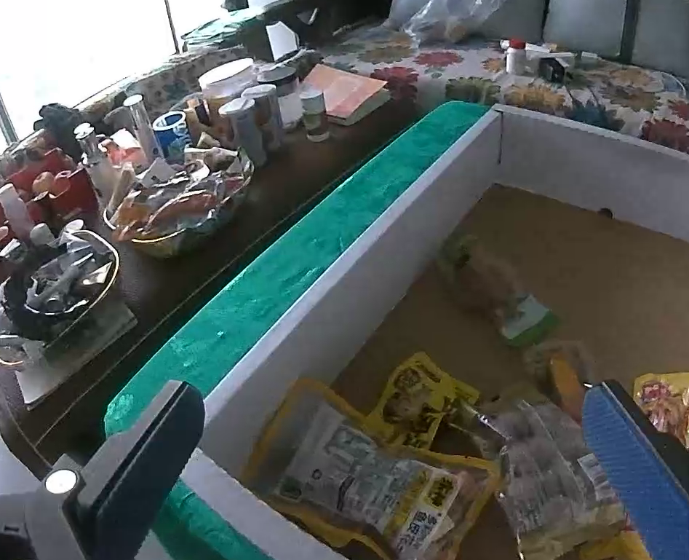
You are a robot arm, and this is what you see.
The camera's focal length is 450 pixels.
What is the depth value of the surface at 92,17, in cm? 208.7
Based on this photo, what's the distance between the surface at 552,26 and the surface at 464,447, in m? 1.300
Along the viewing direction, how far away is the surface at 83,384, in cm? 49.2
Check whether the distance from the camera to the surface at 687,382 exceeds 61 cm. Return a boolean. false
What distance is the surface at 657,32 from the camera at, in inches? 34.5
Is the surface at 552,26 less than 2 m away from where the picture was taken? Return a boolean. true
